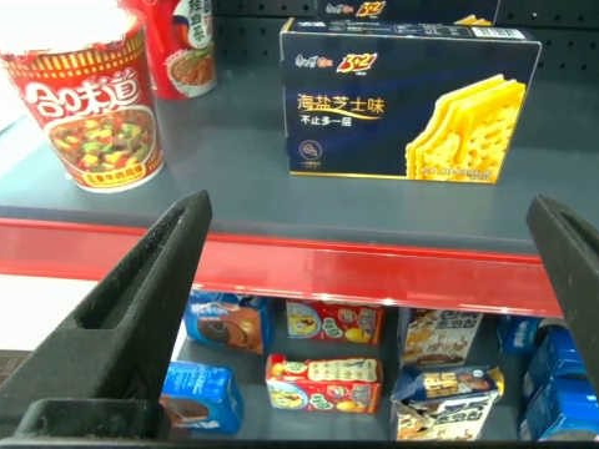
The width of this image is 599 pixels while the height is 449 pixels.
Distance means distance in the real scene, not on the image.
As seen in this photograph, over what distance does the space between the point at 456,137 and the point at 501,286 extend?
101mm

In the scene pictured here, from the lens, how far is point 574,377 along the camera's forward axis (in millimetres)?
452

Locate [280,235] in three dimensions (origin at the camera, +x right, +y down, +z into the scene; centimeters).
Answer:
(-1.1, 0.7, 25.7)

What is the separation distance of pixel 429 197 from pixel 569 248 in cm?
17.9

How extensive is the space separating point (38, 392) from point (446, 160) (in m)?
0.26

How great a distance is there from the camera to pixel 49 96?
23.1 centimetres

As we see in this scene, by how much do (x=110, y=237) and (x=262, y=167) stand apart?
111mm

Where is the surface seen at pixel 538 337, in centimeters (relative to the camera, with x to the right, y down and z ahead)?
(34.4, 16.3, 55.1)

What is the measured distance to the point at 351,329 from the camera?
60.1 centimetres

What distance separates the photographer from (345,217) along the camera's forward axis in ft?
0.86

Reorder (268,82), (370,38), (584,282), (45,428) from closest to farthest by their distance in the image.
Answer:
(45,428) → (584,282) → (370,38) → (268,82)

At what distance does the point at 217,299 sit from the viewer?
1.890ft

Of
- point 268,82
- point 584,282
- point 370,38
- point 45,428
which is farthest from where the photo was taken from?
point 268,82

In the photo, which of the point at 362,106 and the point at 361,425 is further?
the point at 361,425

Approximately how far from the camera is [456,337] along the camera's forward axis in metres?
0.54

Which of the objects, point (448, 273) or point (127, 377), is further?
point (448, 273)

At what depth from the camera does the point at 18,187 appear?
0.28 meters

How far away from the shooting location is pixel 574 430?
0.42 meters

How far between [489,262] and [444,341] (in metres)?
0.35

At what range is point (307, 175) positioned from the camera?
0.29 meters

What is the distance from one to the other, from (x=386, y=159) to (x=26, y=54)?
0.21m

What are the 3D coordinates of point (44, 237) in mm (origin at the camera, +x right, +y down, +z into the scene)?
(-161, 8, 271)
